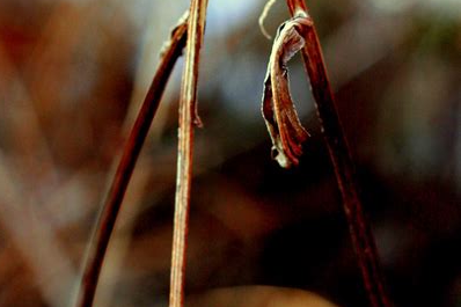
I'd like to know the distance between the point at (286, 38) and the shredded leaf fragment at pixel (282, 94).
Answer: 1.0 cm.
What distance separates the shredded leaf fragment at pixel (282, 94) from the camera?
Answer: 21.8 cm.
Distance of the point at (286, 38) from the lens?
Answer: 21.8 cm.
